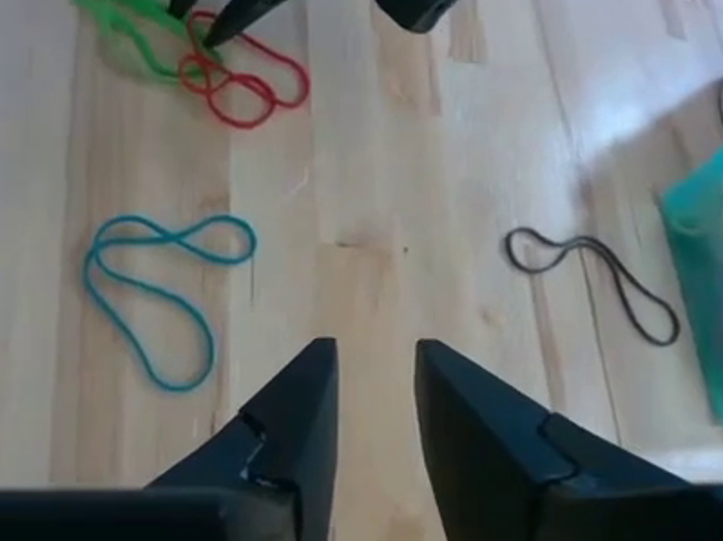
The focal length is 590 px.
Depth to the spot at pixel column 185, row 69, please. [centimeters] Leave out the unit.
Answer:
30
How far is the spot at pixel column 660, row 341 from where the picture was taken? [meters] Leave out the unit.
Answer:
0.38
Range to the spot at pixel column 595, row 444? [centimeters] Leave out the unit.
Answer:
7
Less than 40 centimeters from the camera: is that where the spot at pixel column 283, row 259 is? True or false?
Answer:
true
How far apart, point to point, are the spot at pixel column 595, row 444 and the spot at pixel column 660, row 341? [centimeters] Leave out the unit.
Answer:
35
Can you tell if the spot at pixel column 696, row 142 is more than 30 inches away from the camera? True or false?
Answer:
false
